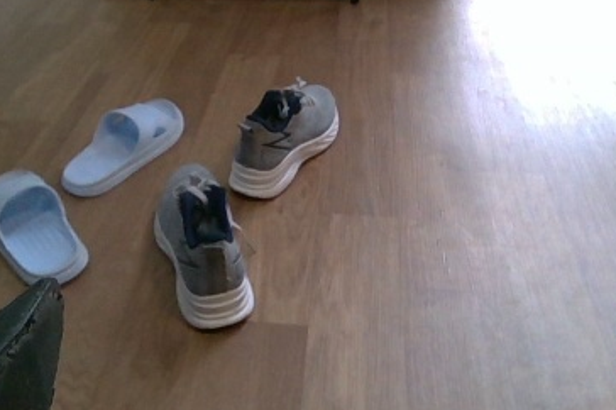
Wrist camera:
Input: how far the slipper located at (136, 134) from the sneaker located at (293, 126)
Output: Approximately 24 cm
